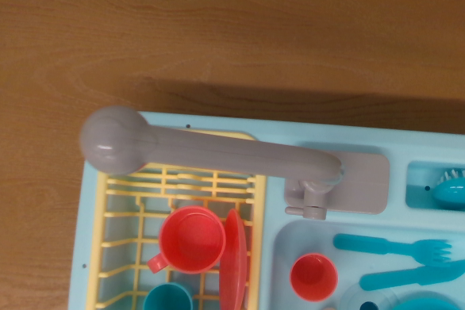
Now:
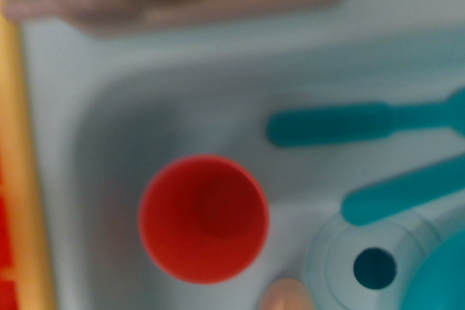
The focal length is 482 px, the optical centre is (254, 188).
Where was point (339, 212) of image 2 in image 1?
[358, 283]
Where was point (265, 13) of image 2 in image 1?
[351, 213]
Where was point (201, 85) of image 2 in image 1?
[314, 221]
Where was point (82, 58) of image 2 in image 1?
[284, 213]
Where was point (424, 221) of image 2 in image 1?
[393, 294]
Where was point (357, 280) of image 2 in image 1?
out of view
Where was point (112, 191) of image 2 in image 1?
[274, 258]
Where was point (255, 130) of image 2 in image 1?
[328, 240]
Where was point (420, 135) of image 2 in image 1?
[398, 257]
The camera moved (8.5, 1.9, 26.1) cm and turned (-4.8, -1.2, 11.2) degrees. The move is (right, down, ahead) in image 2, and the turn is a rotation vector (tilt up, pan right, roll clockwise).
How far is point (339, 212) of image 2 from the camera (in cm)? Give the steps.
In image 1: (358, 283)
Lens distortion: small
Without the rotation = (358, 283) rotated by (4.8, 1.2, -11.2) degrees = (380, 220)
Parallax in x = 380 - 339 = 41 px
Pixels from centre = 380 - 254 = 126 px
Depth = (focal length * move right - pixels from centre * move ahead) / parallax = (482 * 8.5 - 126 * 26.1) / 41 = (4097 - 3288.6) / 41 = 808.4 / 41 = 19.7 cm
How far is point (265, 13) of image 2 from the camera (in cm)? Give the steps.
In image 1: (351, 213)
Lens distortion: small
Without the rotation = (351, 213) rotated by (4.8, 1.2, -11.2) degrees = (361, 152)
Parallax in y = 152 - 13 = 139 px
Pixels from centre = 152 - 188 = -36 px
Depth = (focal length * move down - pixels from centre * move ahead) / parallax = (482 * 1.9 - (-36) * 26.1) / 139 = (915.8 - (-939.6)) / 139 = 1855.4 / 139 = 13.3 cm
